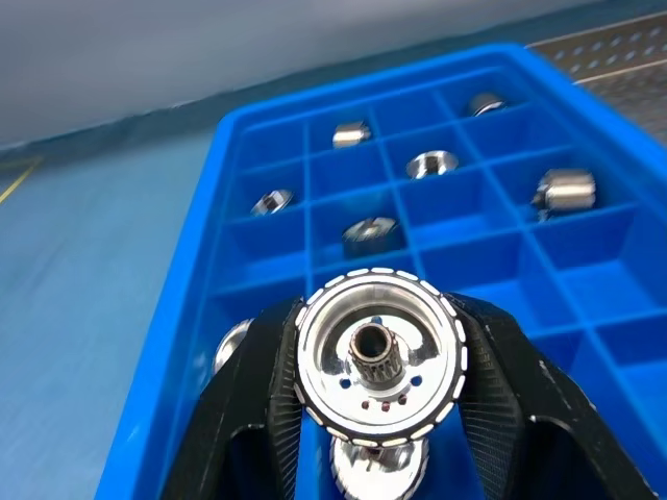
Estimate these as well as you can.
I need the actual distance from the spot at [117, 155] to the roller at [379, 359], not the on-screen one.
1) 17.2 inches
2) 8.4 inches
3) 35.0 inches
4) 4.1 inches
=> 1
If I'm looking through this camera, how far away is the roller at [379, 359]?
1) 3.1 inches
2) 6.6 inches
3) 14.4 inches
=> 1
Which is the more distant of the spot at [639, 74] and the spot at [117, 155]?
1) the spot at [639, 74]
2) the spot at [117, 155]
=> 2
